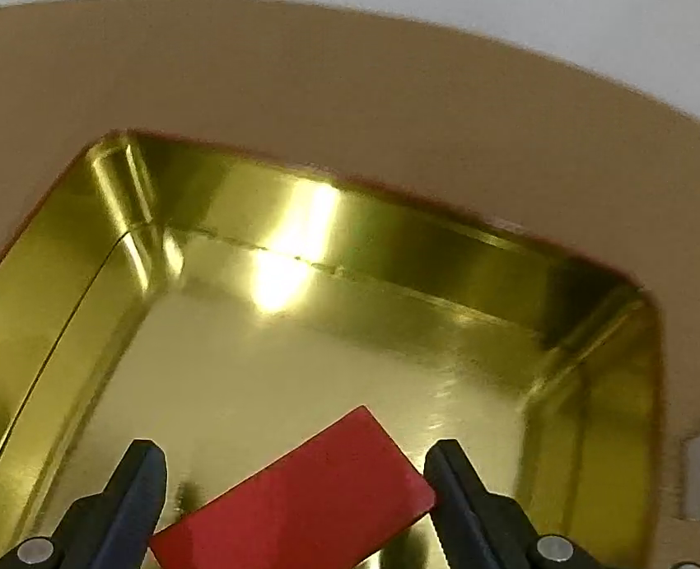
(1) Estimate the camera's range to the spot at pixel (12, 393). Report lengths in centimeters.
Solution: about 11.8 centimeters
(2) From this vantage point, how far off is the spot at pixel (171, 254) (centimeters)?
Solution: about 17.2 centimeters
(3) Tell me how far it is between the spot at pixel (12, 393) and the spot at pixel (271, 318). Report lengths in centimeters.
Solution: about 8.6 centimeters
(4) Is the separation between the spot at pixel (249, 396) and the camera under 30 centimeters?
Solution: yes
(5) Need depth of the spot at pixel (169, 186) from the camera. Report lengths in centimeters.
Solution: about 16.0 centimeters
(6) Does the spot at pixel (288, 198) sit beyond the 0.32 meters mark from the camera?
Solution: no
